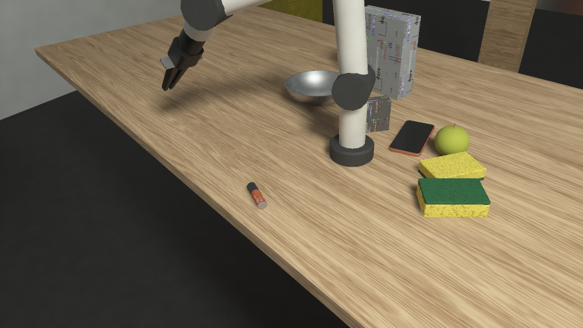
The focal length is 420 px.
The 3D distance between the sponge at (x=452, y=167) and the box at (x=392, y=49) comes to 39.9 centimetres.
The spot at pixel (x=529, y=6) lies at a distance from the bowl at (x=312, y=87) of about 145.2 centimetres.
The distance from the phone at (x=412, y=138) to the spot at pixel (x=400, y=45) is 25.7 centimetres.
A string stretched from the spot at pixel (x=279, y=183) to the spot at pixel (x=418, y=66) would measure 72.4 centimetres.
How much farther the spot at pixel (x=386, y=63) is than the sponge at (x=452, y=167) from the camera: 29.5 centimetres.
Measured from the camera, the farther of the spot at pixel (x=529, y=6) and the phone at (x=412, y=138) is the spot at pixel (x=529, y=6).
